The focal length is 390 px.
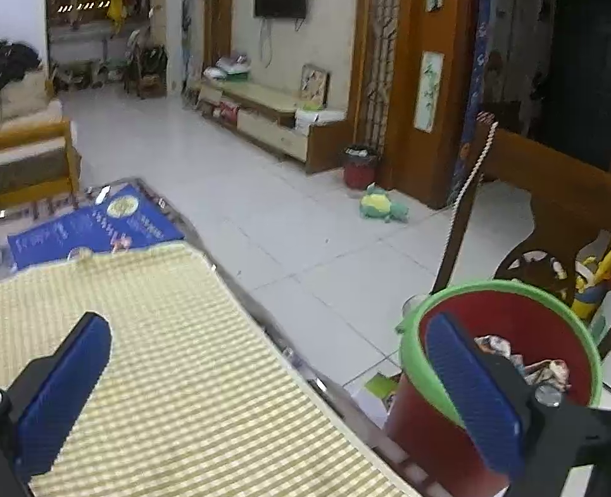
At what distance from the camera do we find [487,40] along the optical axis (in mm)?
1996

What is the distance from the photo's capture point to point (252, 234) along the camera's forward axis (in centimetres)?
199.3

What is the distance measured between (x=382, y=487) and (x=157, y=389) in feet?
0.745

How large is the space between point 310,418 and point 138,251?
32.9 cm

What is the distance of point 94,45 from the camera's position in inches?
184.73

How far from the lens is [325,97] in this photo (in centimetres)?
283.0

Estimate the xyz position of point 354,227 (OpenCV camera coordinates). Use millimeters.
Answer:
(272, -111, 2137)

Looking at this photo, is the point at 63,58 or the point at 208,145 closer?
the point at 208,145

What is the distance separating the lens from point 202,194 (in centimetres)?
231.9

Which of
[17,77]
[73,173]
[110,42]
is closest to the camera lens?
[73,173]

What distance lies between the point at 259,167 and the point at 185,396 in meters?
2.525

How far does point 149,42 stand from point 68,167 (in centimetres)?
350.9

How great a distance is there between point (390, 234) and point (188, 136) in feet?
6.731

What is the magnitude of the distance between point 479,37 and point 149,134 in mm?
2809

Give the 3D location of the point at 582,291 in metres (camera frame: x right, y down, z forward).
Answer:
(1.310, 0.243, 1.492)

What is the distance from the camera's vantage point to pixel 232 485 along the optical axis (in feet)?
0.904

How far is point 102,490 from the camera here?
24.6 cm

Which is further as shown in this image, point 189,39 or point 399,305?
point 189,39

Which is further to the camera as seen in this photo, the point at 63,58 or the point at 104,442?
the point at 63,58

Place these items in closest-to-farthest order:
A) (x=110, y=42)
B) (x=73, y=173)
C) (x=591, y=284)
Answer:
(x=591, y=284) < (x=73, y=173) < (x=110, y=42)

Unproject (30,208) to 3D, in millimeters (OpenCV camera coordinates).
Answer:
(-516, -63, 601)

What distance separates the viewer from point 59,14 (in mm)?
4080

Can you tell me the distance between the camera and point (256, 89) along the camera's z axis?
3.279m
